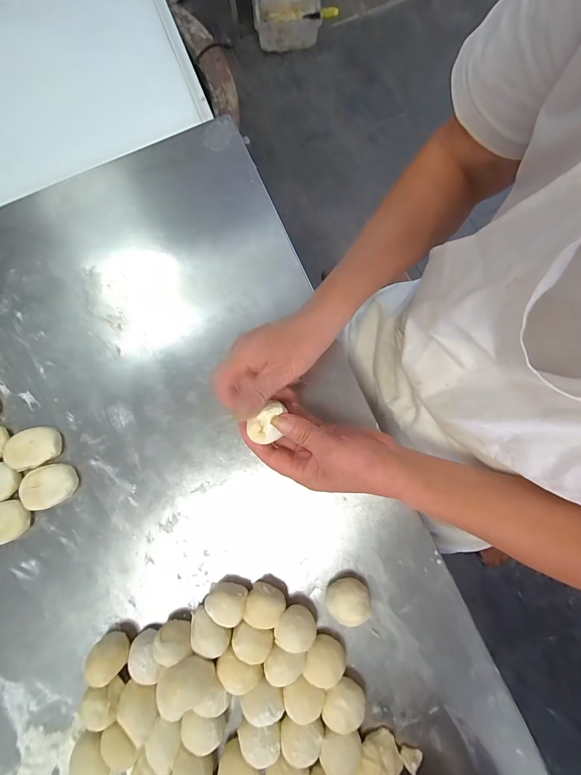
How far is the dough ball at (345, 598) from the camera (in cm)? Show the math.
Endpoints: (348, 576), (348, 627)
Physical size ≈ 5.5 cm
Apparent size = 627 − 576 = 51 px
Focal length ≈ 320 px
Depth = focal length × physical size ÷ apparent size = 320 × 5.5 ÷ 51 = 34.5 cm
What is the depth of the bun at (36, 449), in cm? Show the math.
Endpoints: (3, 460), (61, 435)
Physical size ≈ 7.6 cm
Apparent size = √((61 − 3)² + (460 − 435)²) = 63 px
Depth = focal length × physical size ÷ apparent size = 320 × 7.6 ÷ 63 = 38.6 cm
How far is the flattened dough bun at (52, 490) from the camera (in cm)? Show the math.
Endpoints: (20, 500), (76, 471)
Physical size ≈ 7.5 cm
Apparent size = √((76 − 20)² + (500 − 471)²) = 63 px
Depth = focal length × physical size ÷ apparent size = 320 × 7.5 ÷ 63 = 38.1 cm
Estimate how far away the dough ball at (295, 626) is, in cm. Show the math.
Endpoints: (295, 603), (295, 654)
Physical size ≈ 5.3 cm
Apparent size = 654 − 603 = 51 px
Depth = focal length × physical size ÷ apparent size = 320 × 5.3 ÷ 51 = 33.3 cm
